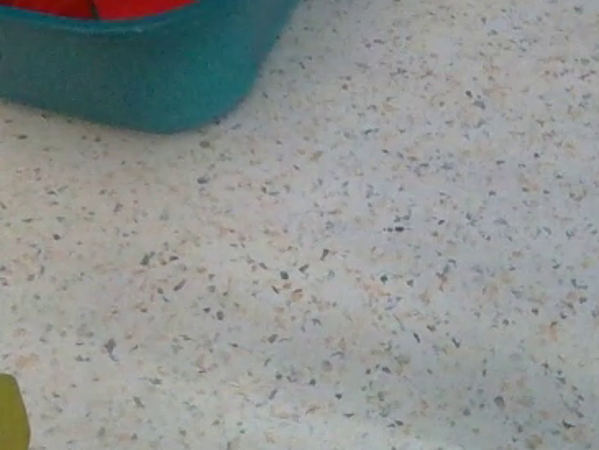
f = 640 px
Question: camera to the teal tray at x=115, y=71 distance pls
A rough figure will do. Tell me briefly.
Answer: Approximately 21 cm.

Question: Need depth of the spot at x=343, y=69 from the camera. A rough figure will do. Answer in a sentence.
Answer: I'd say 27 cm.

Question: I want to know how far the spot at x=401, y=445 is from the camera. A rough figure will do. Answer in a sentence.
Answer: The depth is 19 cm.

Question: Say the depth of the spot at x=379, y=222. A rough figure will do. Answer in a sentence.
Answer: The spot at x=379, y=222 sits about 23 cm away.

Question: Where along the depth axis is the spot at x=329, y=291, counting from the camera? A rough figure will do. Tell me briefly.
Answer: Depth: 21 cm.

Question: Camera-to-spot at x=84, y=335 range? A rough figure will do. Answer in a sentence.
Answer: It's about 21 cm away.

Question: From this vantage point, how far off is the spot at x=212, y=327? A rough figure will do. Answer in a sentence.
Answer: The camera is 21 cm from the spot at x=212, y=327.

